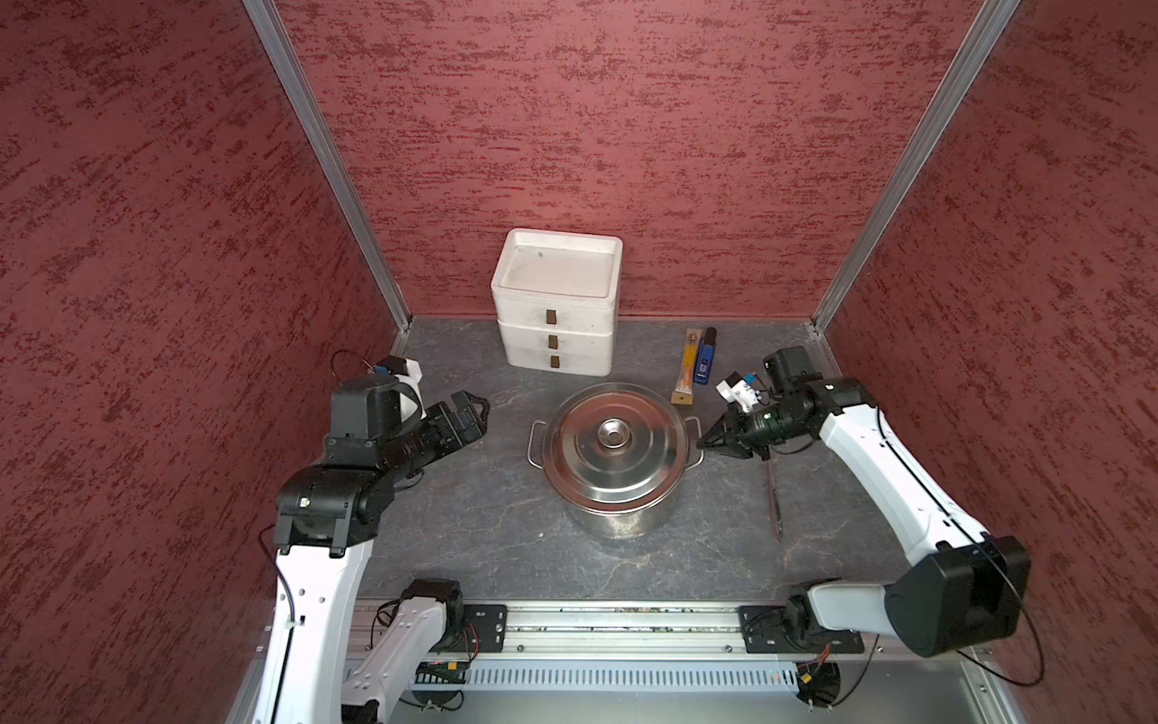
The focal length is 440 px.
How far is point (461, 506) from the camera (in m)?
0.888
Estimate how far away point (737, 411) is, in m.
0.694
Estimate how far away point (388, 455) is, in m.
0.474
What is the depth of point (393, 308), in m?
1.209
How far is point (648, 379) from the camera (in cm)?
110.9
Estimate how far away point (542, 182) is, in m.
0.952
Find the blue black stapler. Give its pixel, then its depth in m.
(705, 358), 1.086 m
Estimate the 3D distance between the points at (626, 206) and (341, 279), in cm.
66.5
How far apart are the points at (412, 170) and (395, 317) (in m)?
0.447
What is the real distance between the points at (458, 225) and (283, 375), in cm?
48.8
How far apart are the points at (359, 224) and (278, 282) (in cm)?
29.2
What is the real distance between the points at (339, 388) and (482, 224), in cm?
69.3
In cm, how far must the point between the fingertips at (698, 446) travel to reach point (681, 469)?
5.3
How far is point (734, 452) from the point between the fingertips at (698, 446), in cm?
7.7
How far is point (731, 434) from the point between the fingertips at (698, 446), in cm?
10.3
